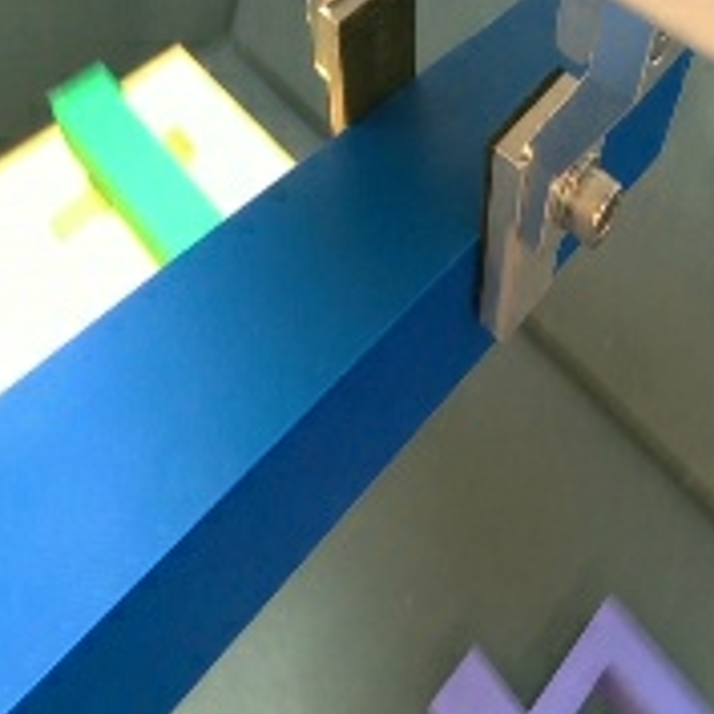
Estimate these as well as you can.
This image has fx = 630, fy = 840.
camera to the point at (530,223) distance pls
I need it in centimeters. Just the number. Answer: 11.1
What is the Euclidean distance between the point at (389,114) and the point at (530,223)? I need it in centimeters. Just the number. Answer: 4.7
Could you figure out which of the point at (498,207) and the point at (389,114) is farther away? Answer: point at (389,114)
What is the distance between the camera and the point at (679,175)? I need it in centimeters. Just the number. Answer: 35.1
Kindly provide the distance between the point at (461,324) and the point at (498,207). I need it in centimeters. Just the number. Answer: 2.4
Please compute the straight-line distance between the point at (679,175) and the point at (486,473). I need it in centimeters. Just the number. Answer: 17.3
